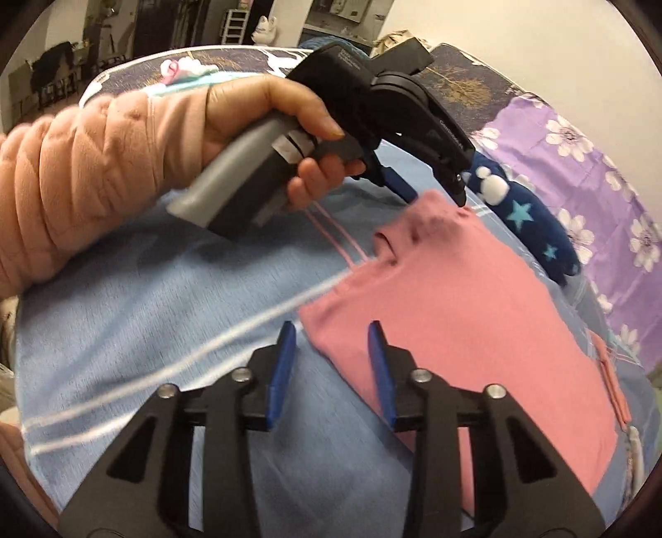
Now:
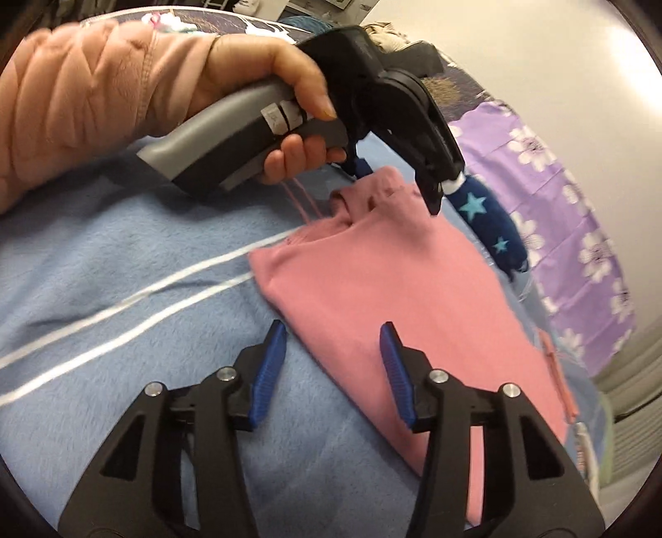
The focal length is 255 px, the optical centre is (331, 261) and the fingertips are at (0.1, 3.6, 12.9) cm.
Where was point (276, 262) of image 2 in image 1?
[324, 315]
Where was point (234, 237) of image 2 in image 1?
[280, 288]
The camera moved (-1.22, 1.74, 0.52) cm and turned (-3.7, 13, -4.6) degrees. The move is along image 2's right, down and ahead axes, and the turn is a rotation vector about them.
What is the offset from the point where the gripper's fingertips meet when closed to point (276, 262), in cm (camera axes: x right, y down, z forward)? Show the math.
In image 1: (324, 315)
Lens distortion: small
Corrected for the turn = (324, 315) rotated by (3.7, -13, 4.6) degrees = (261, 296)
Shift in y = 296 - 262 = 34 px
Pixels from centre = 296 - 261 = 35 px
Depth = (focal length * move down - pixels from centre * move ahead) / shift = (255 * 1.74 - 35 * 0.52) / 34 = (443.7 - 18.2) / 34 = 425.5 / 34 = 12.5 cm
Right of the camera = (x - centre x) * depth / focal length = (276 - 331) * 12.5 / 255 = -2.7 cm
Down from the camera = (y - centre y) * depth / focal length = (262 - 261) * 12.5 / 255 = 0.0 cm
From the fingertips = (right, down, depth) - fingertips = (-2.7, 0.0, 12.5) - (0.1, 3.6, 12.9) = (-2.8, -3.6, -0.4) cm
Would closing now pinch that exact spot? no
